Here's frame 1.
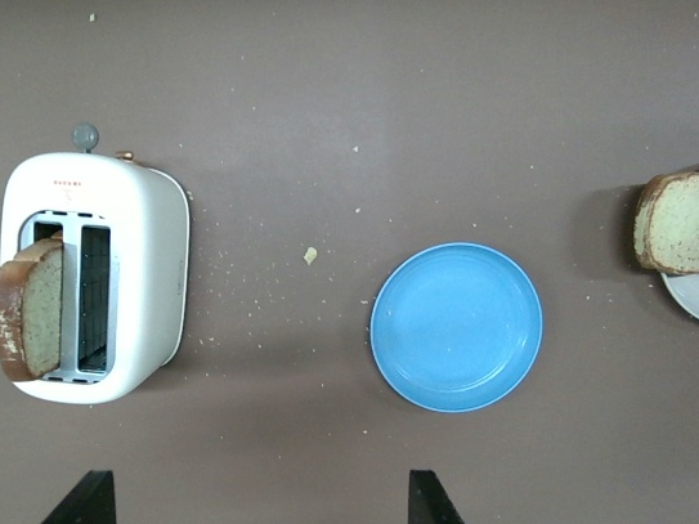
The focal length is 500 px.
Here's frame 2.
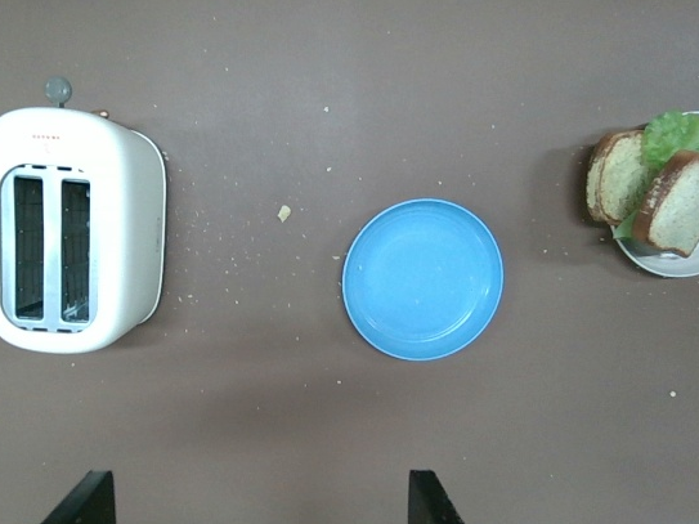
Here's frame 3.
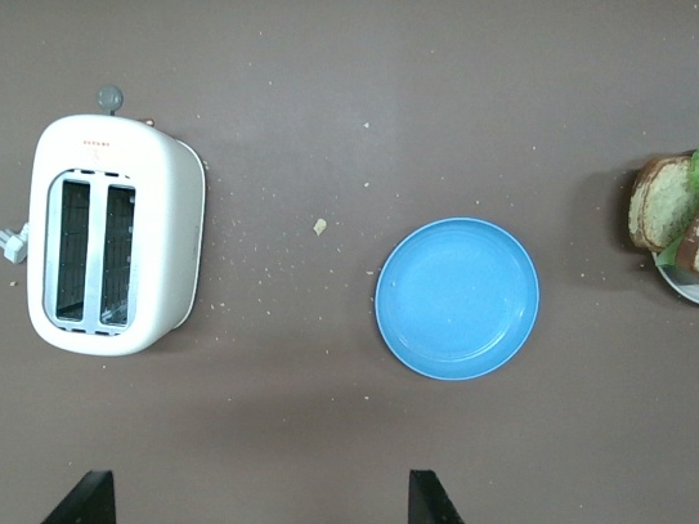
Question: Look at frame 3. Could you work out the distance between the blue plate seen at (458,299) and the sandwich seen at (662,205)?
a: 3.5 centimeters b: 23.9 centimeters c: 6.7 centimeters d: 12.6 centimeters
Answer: b

